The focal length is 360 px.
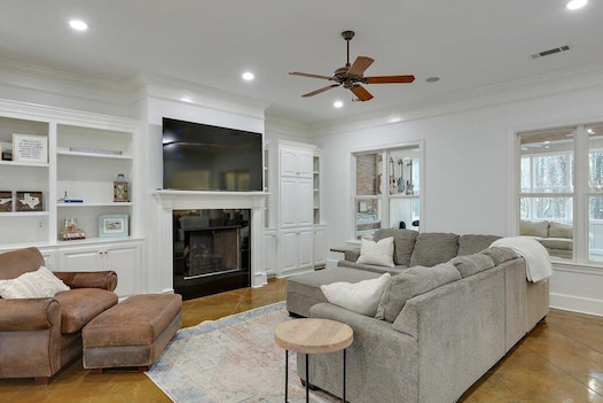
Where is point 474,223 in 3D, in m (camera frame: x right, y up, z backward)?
(2.50, -0.32, -5.19)

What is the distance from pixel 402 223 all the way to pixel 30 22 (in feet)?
18.2

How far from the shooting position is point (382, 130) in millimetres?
6324

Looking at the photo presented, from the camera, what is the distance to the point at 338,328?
2.06 m

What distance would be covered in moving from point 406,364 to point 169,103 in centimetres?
434

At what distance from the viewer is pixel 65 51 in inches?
154

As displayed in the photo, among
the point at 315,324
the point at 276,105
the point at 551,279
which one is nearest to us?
the point at 315,324

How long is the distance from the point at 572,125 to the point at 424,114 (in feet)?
6.38

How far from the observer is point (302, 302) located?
393cm

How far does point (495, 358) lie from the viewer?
2741 millimetres

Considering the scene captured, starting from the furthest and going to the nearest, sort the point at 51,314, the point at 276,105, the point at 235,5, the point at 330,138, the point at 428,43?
the point at 330,138
the point at 276,105
the point at 428,43
the point at 235,5
the point at 51,314

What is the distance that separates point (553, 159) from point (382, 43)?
287 centimetres

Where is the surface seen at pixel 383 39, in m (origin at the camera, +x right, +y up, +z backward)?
(0.81, 1.59, -3.62)

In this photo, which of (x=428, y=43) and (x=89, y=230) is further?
(x=89, y=230)

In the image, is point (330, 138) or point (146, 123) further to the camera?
point (330, 138)

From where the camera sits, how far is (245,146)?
5531 millimetres

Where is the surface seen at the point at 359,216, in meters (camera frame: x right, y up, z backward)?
(1.10, -0.29, -6.81)

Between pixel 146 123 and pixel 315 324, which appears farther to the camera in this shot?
pixel 146 123

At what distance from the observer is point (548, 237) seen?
185 inches

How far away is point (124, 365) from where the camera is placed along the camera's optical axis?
2.73 m

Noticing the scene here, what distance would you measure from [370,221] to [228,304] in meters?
3.23

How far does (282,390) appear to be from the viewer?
98.4 inches

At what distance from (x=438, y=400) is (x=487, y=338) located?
0.81m
